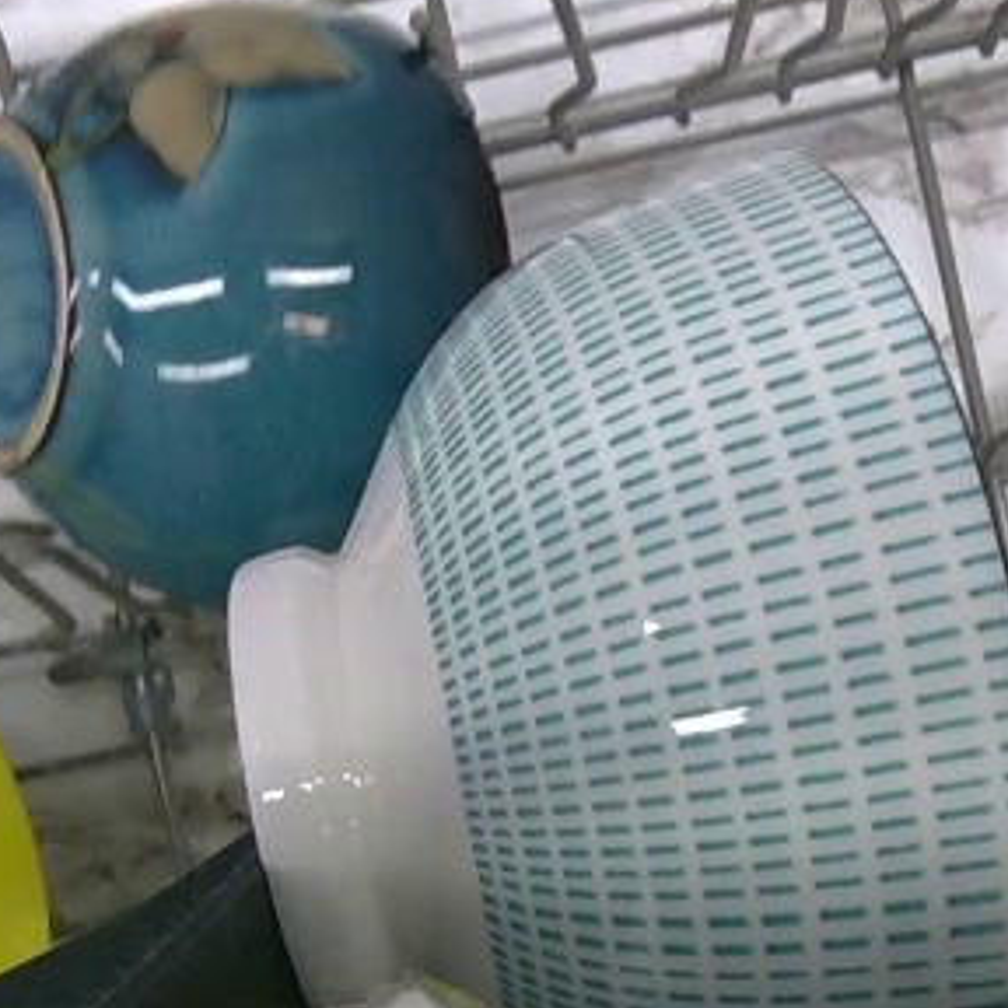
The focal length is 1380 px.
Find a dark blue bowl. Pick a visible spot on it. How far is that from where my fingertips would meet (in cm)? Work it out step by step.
Where the fingertips would meet: at (652, 838), depth ≈ 14.9 cm
Dark blue bowl: at (197, 281), depth ≈ 22.4 cm
Forward = object depth − fingertip depth = 22.4 − 14.9 = 7.5 cm
Right of the fingertips ≈ -7.8 cm
Down from the fingertips ≈ -8.2 cm
Distance = √(forward² + right² + down²) = √(7.5² + (-7.8)² + (-8.2)²) = 13.6 cm
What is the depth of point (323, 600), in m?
0.122
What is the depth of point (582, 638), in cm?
10.4
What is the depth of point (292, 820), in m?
0.117
